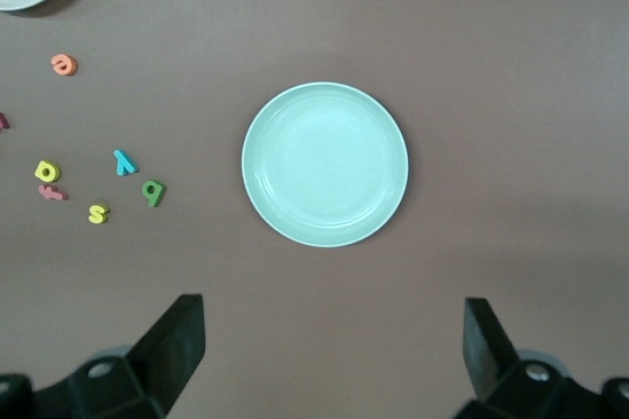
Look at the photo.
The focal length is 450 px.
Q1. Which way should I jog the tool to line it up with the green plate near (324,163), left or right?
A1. left

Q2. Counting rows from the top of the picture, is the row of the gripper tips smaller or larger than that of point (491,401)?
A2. smaller

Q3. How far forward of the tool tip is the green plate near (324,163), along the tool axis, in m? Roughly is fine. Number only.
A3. 0.38

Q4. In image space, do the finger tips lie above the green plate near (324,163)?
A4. no

